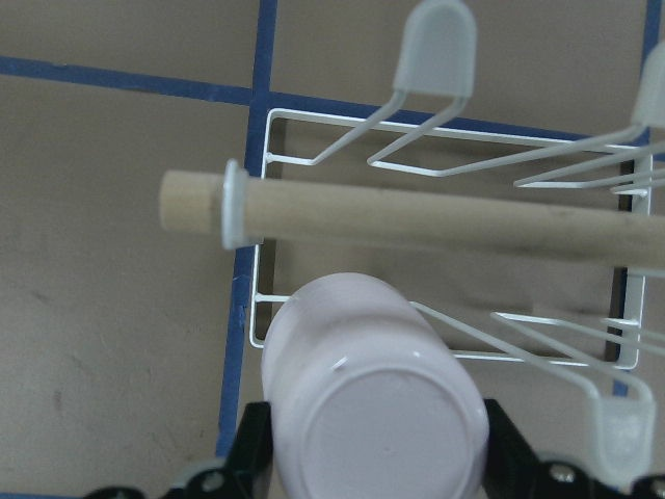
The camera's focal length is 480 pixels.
Tell me how far into the scene the spot at [230, 151] sits, measured from the camera.
Answer: Somewhere near 10.7 in.
Tell me how far into the scene the spot at [205, 320] sits, measured from the camera.
Answer: Somewhere near 10.7 in.
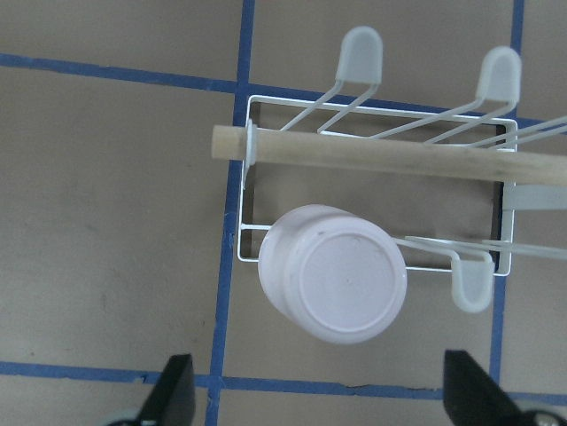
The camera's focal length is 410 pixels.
Tell me how far into the scene the spot at [70, 154] sits, measured from the camera.
Answer: Somewhere near 12.7 in.
Tell me how far into the scene the spot at [489, 339] sits, measured from the camera.
Answer: Somewhere near 13.9 in.
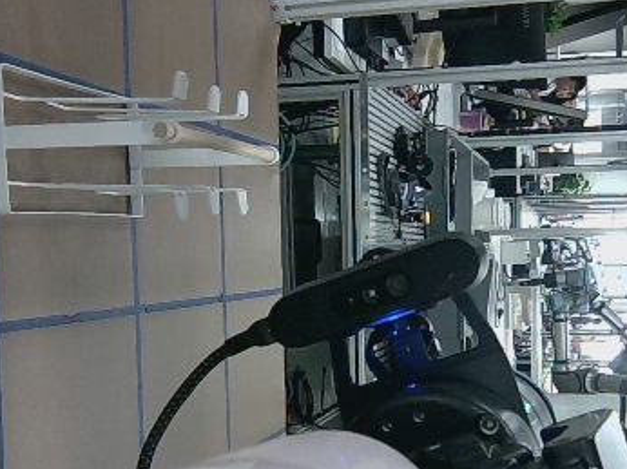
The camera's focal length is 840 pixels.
Tell me how far into the scene the spot at [269, 4] sits, measured from the camera.
Answer: Somewhere near 55.1 in.
Tell me how far into the scene the spot at [506, 377] sits, measured from the camera.
Answer: Somewhere near 11.8 in.
